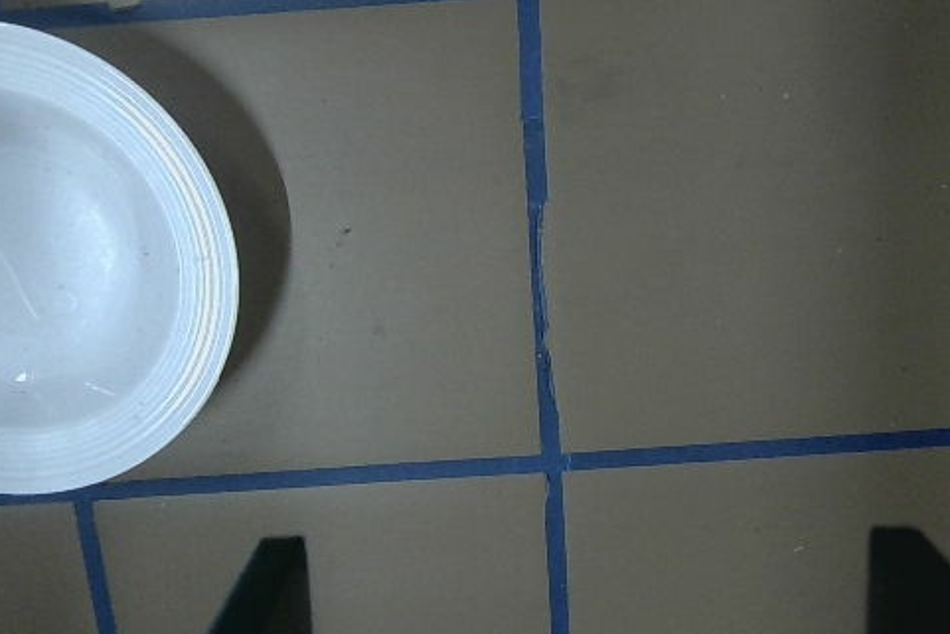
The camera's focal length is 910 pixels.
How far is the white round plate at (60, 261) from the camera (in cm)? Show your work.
Physical span ≈ 21.5 cm
Edge pixels: (57, 38), (57, 490)
Span in the image = 490 - 38 = 452 px
Depth = focal length * physical span / span in the image = 910 * 21.5 / 452 = 43.3 cm
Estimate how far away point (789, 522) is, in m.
0.48
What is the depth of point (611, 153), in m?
0.43
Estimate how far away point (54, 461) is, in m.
0.44
